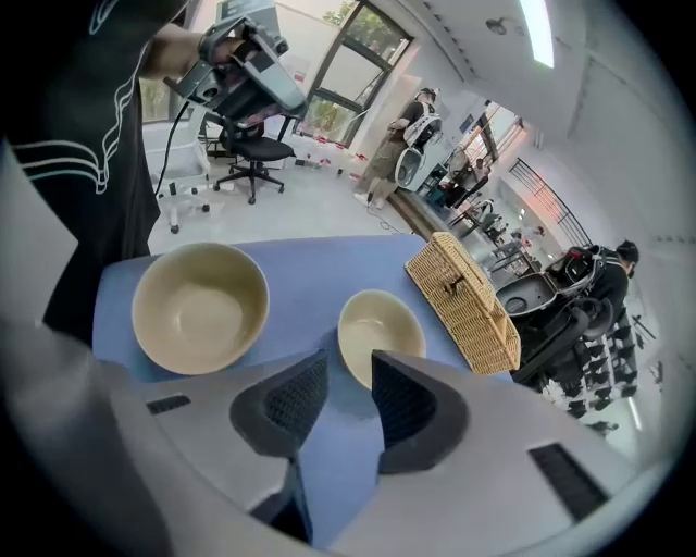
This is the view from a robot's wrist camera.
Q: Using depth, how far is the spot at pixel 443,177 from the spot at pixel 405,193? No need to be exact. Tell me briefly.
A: Estimated: 1.4 m.
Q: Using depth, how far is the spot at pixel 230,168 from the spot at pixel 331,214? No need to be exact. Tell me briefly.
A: Estimated: 1.3 m.
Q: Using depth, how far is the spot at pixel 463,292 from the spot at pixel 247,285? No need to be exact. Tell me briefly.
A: Estimated: 0.3 m.
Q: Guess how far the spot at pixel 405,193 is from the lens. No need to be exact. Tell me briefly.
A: 2.7 m.
